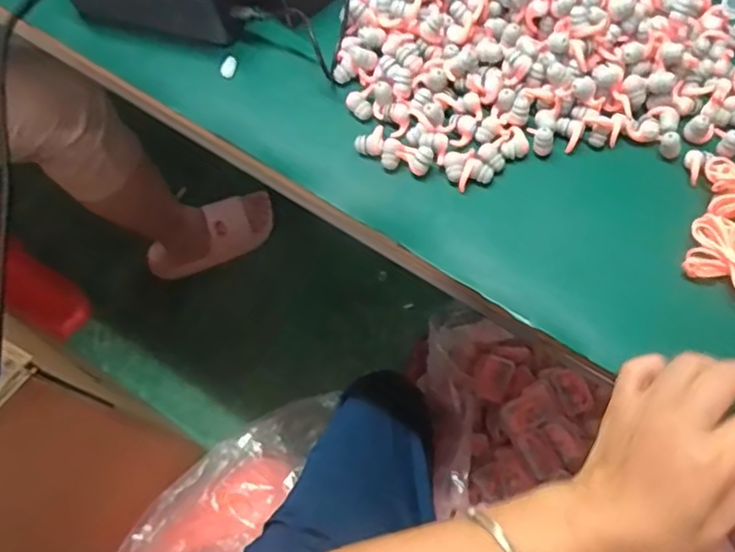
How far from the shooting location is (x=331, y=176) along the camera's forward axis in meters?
0.427

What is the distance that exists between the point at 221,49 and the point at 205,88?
0.103ft

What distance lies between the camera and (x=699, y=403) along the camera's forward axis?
293 millimetres

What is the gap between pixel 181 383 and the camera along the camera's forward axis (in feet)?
3.617

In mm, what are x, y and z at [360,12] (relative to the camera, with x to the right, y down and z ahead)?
(-2, -189, 464)

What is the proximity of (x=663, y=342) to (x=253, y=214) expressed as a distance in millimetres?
929

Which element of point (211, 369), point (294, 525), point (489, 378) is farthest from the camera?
point (211, 369)

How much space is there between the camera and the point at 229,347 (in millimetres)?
1109

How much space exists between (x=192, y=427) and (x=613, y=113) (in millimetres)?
898

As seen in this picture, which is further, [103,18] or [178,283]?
[178,283]

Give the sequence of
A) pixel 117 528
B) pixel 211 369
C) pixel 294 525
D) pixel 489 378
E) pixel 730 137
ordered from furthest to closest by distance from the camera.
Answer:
1. pixel 211 369
2. pixel 117 528
3. pixel 489 378
4. pixel 294 525
5. pixel 730 137

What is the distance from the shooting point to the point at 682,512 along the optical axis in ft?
0.918

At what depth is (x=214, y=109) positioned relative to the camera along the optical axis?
45.5 cm

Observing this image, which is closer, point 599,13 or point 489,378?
point 599,13

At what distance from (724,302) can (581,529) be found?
0.170 meters

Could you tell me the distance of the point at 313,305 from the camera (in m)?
1.137

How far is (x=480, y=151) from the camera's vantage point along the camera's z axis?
41.0cm

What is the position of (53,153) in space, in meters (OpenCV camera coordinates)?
(-0.388, -0.151, 0.851)

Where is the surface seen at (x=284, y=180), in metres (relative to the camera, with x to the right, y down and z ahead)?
(-0.052, -0.062, 0.423)

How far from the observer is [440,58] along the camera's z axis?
439 millimetres

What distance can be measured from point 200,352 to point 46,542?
1.200 ft

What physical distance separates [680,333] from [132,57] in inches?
16.74

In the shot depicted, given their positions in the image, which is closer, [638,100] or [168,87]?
[638,100]
